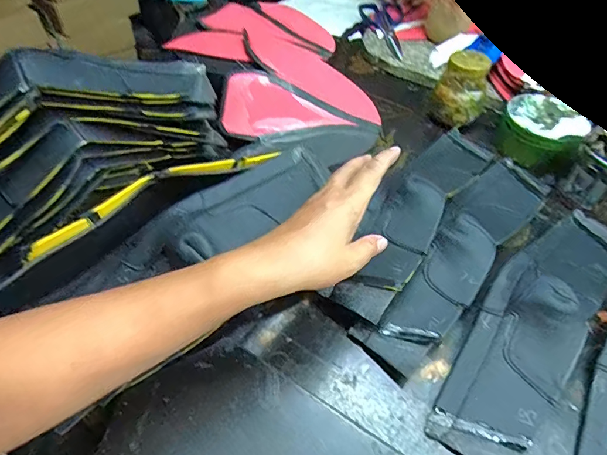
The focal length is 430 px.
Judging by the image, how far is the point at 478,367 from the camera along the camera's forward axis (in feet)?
1.246

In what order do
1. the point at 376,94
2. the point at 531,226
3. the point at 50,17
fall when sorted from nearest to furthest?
the point at 531,226 < the point at 376,94 < the point at 50,17

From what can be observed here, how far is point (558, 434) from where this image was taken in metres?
0.351

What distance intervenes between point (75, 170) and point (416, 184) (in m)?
0.348

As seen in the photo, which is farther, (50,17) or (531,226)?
(50,17)

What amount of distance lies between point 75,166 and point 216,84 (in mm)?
248

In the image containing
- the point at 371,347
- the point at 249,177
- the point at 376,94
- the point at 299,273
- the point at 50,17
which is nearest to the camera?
the point at 299,273

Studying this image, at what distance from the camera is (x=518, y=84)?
60.5 cm

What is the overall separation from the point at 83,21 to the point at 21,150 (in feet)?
2.727

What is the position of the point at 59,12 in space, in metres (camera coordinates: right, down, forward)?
(-0.554, -0.487, 0.979)

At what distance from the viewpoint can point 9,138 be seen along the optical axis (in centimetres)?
36.5

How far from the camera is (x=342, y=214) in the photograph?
1.111 feet

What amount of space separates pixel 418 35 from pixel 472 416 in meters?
0.634

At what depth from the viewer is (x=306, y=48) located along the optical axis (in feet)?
1.969

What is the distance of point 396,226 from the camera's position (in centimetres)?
46.3

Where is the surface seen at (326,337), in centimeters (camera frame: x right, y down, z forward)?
(2.2, 10.3, 40.5)

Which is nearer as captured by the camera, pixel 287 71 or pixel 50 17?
pixel 287 71

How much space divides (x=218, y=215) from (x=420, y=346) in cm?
22.0

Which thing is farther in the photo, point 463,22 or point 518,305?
point 463,22

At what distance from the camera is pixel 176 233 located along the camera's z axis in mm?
374

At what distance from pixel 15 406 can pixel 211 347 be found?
0.147m

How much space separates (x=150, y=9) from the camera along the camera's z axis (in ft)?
3.631

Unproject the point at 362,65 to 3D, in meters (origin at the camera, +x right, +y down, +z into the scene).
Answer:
(0.099, -0.271, 0.723)
